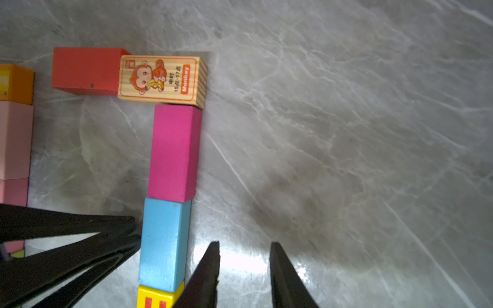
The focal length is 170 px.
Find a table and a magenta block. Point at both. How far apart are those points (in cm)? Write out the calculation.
Table: pixel (347, 133), depth ≈ 11.3 cm
Magenta block: pixel (174, 152), depth ≈ 11.7 cm
Difference across the image ≈ 11.4 cm
Depth difference = 11.7 − 11.3 = 0.4 cm
Total distance = √(difference across the image² + depth difference²) = √(11.4² + 0.4²) = 11.4 cm
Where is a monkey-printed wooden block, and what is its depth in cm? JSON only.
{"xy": [160, 79], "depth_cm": 11.9}
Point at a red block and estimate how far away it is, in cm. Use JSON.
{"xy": [85, 70], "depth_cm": 12.9}
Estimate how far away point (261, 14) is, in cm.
12.2
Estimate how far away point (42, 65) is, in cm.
15.3
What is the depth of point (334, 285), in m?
0.114
